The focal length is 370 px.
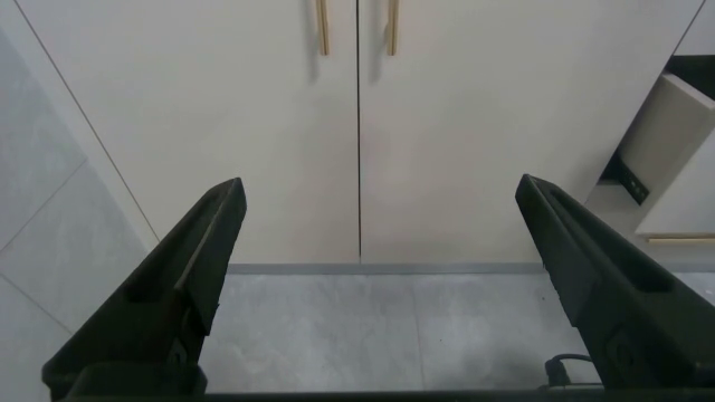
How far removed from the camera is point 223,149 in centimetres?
58.0

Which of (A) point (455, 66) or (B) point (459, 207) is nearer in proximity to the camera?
(A) point (455, 66)

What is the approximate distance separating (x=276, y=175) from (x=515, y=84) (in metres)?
0.391

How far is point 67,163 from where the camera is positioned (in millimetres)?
561

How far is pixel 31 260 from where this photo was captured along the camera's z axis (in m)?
0.507

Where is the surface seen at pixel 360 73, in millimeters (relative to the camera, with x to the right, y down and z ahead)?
(8, -177, 489)

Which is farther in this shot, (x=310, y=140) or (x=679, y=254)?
(x=679, y=254)

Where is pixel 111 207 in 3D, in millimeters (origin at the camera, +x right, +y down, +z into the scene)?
(-439, 5, 654)

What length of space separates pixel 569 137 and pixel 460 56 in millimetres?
229

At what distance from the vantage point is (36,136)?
0.509m

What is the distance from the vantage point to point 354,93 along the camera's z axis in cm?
51.0

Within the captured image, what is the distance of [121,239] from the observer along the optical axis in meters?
0.680

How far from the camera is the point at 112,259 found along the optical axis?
0.657 metres

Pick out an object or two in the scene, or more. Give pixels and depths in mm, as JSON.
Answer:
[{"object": "cabinet doors", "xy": [223, 113], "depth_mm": 535}]

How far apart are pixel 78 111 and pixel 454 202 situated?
0.617 m

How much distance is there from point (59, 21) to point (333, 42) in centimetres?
34.1

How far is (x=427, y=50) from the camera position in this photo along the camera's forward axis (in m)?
0.466
